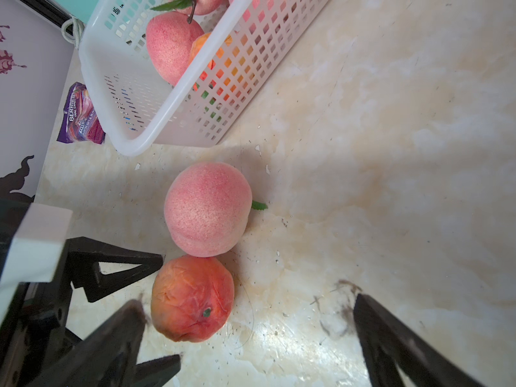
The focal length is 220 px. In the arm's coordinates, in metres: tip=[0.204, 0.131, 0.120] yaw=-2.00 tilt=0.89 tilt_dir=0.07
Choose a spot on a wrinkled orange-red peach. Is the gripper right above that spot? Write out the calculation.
Wrinkled orange-red peach: at (192, 298)
Where the gripper would land: (317, 284)
Error right in the picture: about -0.086 m
Error up in the picture: about -0.010 m
Picture right, in the arm's axes = (cos(yaw), sin(yaw)) = (cos(-2.00), sin(-2.00)) = (-0.416, -0.909)
Picture up, in the arm's axes = (-sin(yaw), cos(yaw)) = (0.909, -0.416)
Move = error right * picture right + error up * picture up = -0.086 * (-0.416, -0.909) + (-0.010) * (0.909, -0.416) = (0.027, 0.082) m
New position = tip + move = (0.204, 0.131) + (0.027, 0.082) = (0.231, 0.213) m
Distance to move = sqrt(0.027^2 + 0.082^2) = 0.086 m
Lined up (within 0.02 m)? 0.086 >= 0.02, so no
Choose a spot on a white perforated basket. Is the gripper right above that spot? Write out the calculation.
White perforated basket: at (113, 100)
Where the gripper would land: (317, 284)
Error right in the picture: about -0.178 m
Error up in the picture: about 0.173 m
Picture right, in the arm's axes = (cos(yaw), sin(yaw)) = (cos(-2.00), sin(-2.00)) = (-0.416, -0.909)
Picture up, in the arm's axes = (-sin(yaw), cos(yaw)) = (0.909, -0.416)
Move = error right * picture right + error up * picture up = -0.178 * (-0.416, -0.909) + 0.173 * (0.909, -0.416) = (0.231, 0.090) m
New position = tip + move = (0.204, 0.131) + (0.231, 0.090) = (0.435, 0.221) m
Distance to move = sqrt(0.231^2 + 0.090^2) = 0.248 m
Lined up (within 0.02 m)? 0.248 >= 0.02, so no
